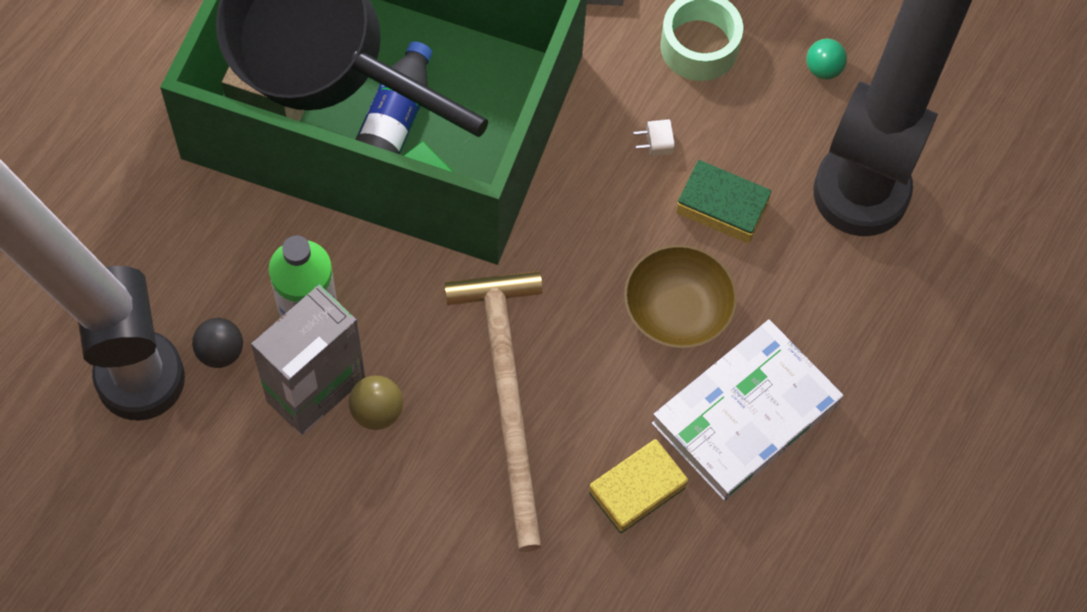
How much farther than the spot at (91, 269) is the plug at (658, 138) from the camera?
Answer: about 41 centimeters
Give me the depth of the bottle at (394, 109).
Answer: about 239 centimeters
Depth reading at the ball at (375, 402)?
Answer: about 224 centimeters
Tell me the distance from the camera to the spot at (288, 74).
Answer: about 234 centimeters
